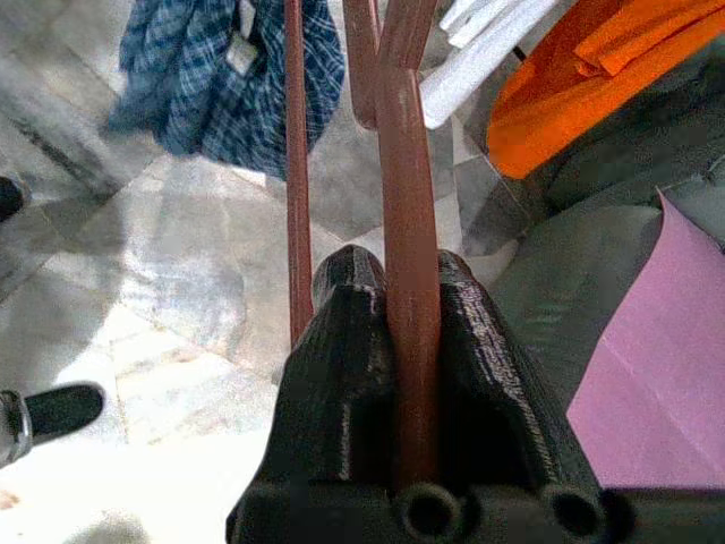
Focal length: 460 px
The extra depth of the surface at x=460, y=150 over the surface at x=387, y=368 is 94.4 cm.
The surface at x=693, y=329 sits 57.1 cm from the camera.
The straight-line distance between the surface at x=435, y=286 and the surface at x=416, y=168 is 1.9 cm.
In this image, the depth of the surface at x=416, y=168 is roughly 7.2 cm.
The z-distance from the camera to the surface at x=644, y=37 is 62.7 cm.
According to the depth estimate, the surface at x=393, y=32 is 7.7 cm from the camera.
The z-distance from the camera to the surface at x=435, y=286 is 6.8 cm.
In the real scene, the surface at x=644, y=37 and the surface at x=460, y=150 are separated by 41.9 cm, point to point.
